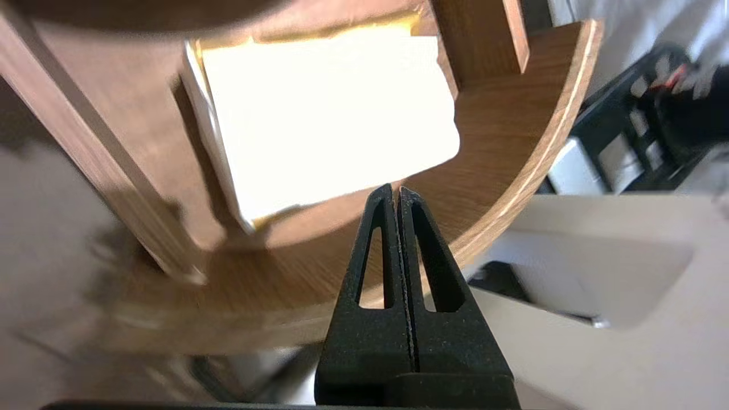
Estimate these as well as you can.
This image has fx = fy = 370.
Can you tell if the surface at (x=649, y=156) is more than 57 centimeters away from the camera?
No
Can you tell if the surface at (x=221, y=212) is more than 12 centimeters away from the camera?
Yes
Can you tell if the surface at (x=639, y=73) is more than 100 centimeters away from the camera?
No
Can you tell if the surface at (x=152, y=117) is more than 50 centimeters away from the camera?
No
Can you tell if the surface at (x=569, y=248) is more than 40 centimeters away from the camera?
No
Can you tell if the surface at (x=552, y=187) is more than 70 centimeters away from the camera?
No
